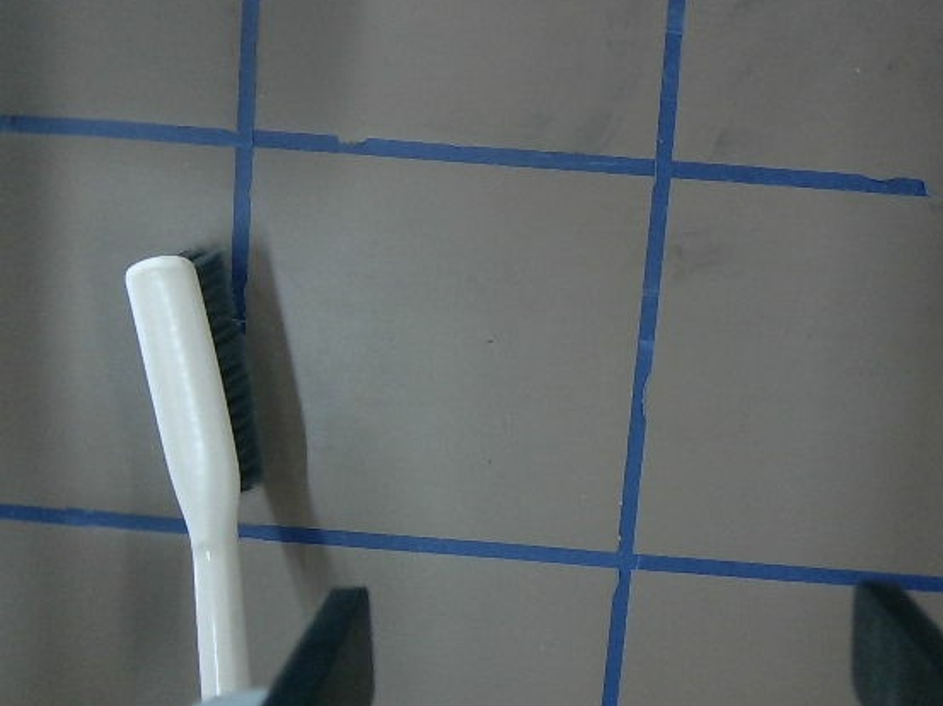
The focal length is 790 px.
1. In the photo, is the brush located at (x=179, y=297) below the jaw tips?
Nope.
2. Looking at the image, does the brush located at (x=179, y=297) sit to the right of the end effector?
nope
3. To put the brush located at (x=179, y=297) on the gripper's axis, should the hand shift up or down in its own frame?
It's up.
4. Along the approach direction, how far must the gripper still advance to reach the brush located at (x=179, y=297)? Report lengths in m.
Around 0.259 m forward.
